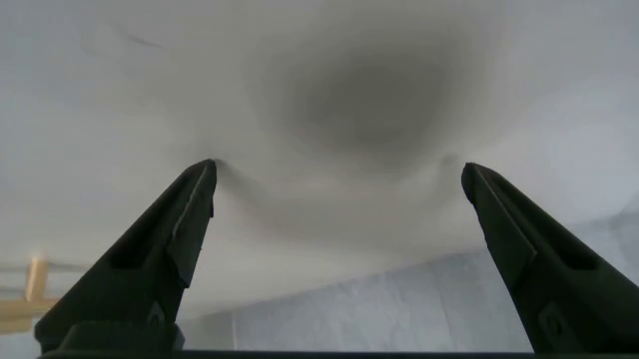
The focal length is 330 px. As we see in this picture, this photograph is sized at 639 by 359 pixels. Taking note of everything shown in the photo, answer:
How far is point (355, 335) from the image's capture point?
0.667 meters

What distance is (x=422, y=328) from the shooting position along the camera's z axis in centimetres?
59.7

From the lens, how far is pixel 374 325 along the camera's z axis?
646 mm
